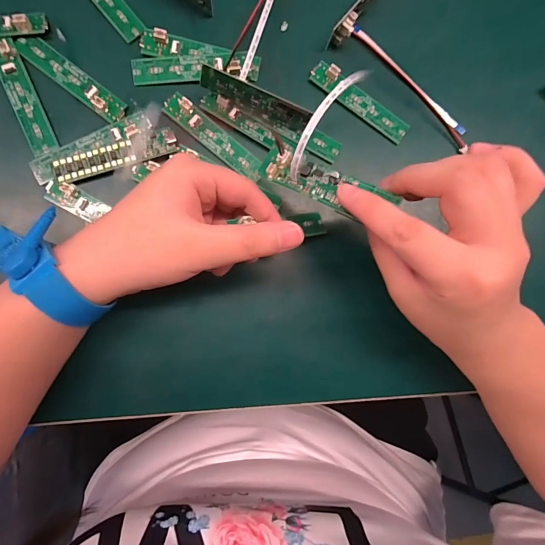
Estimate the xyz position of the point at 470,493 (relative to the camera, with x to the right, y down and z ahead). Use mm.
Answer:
(471, 529, 844)

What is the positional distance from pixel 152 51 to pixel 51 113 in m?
0.082

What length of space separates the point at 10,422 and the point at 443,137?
1.149 feet

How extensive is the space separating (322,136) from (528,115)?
0.562 ft

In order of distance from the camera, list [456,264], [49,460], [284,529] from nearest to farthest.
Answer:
1. [456,264]
2. [284,529]
3. [49,460]

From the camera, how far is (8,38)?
0.706ft

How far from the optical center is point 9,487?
40.0 cm

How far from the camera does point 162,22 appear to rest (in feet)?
0.765

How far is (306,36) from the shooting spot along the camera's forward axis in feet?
0.839

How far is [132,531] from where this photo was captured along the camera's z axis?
18.0cm

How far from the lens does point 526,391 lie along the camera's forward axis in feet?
0.727

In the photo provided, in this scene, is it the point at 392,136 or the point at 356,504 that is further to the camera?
the point at 392,136

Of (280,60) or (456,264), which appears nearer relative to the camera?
(456,264)

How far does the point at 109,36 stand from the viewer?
0.229m

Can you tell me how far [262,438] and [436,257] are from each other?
0.229 m

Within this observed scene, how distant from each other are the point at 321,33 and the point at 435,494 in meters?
0.472

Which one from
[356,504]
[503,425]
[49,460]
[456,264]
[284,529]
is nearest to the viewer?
[456,264]

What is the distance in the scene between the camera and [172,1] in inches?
9.40

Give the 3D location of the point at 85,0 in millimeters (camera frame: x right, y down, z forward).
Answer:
(-131, -190, 227)

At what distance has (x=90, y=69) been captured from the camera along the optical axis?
0.745 feet

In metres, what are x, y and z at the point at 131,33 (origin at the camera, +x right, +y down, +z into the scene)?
(-0.100, -0.169, 0.231)

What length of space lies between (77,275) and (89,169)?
97 mm
